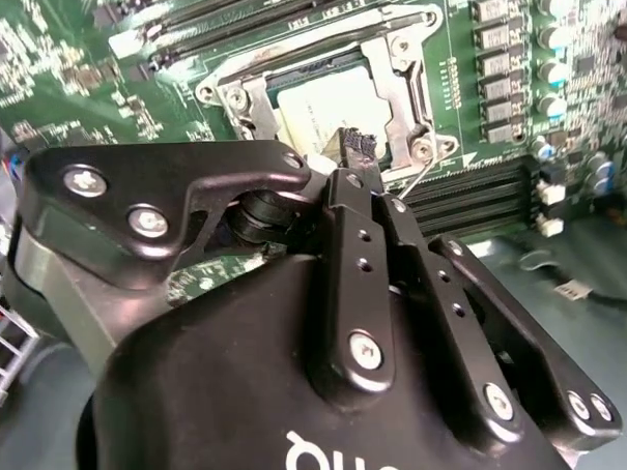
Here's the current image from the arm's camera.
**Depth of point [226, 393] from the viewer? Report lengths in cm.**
5.8 cm

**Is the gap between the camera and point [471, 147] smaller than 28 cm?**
yes

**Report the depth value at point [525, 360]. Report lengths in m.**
0.101 m

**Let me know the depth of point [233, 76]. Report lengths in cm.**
16.9 cm

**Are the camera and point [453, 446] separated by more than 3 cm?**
yes

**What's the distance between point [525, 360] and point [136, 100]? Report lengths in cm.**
17.6 cm

